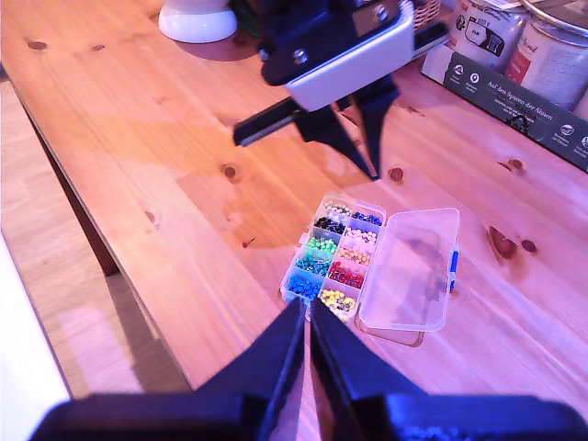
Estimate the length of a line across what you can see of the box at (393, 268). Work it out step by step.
True size ≈ 13.3 cm
Edges: (294, 256), (455, 276)
Size in the image = √((455 - 294)² + (276 - 256)²) = 162 px
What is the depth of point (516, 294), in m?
0.369
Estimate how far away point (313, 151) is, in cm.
48.3
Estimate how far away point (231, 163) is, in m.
0.460
